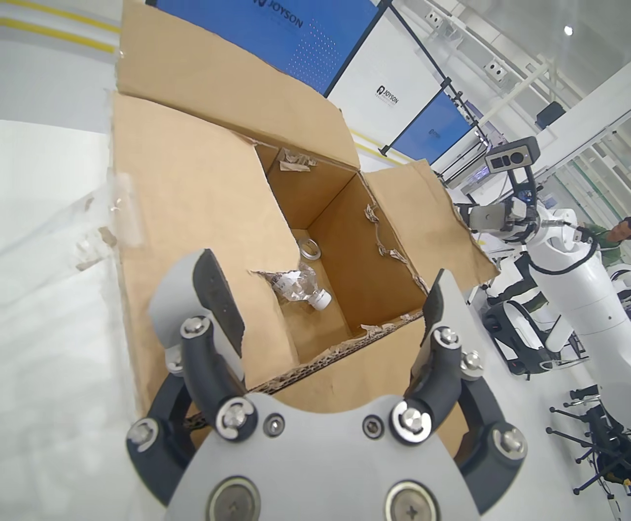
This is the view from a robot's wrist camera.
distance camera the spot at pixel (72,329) 203mm.
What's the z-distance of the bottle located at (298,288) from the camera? The bottle located at (298,288) sits about 340mm away.
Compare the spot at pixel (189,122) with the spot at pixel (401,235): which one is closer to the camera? That's the spot at pixel (189,122).
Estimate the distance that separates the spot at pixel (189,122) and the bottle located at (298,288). The distance is about 229mm.
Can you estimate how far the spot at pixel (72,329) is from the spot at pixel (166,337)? They're about 215mm apart.
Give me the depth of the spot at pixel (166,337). Approximately 83mm.
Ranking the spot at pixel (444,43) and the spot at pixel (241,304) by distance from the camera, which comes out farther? That would be the spot at pixel (444,43).
